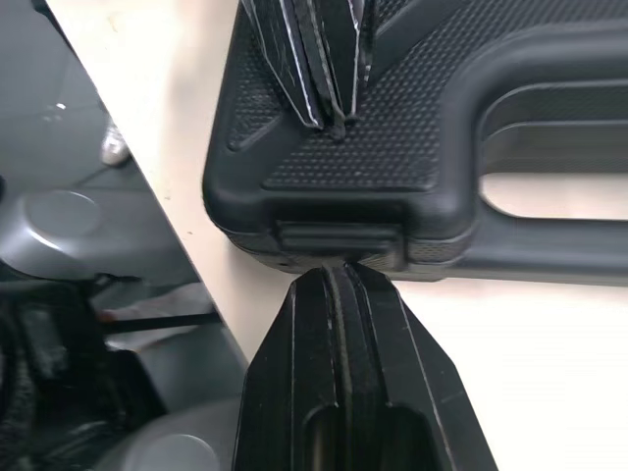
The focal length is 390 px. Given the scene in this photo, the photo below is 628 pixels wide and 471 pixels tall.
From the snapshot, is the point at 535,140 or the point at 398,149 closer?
the point at 398,149

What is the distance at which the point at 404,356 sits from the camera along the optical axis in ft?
0.202

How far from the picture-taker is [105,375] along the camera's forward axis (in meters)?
0.279

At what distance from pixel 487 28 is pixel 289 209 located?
6.0 centimetres

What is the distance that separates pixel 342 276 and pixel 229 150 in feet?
0.135

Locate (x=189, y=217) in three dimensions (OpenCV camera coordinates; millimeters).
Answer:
(-50, -8, 155)

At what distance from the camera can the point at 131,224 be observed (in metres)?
0.358

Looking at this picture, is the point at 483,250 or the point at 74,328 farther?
the point at 74,328

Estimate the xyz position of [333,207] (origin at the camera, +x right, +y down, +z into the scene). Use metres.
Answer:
(0.004, -0.006, 0.085)

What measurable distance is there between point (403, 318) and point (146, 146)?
14.7 centimetres

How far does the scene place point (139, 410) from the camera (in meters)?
0.288

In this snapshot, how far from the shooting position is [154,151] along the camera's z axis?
0.169m

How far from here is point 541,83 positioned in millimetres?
86

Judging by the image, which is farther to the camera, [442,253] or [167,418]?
[167,418]

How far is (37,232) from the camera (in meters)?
0.312

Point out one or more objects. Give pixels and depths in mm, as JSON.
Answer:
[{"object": "latch", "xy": [339, 236], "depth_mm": 90}]

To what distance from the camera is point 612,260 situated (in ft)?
0.286

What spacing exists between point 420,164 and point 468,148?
0.011 m
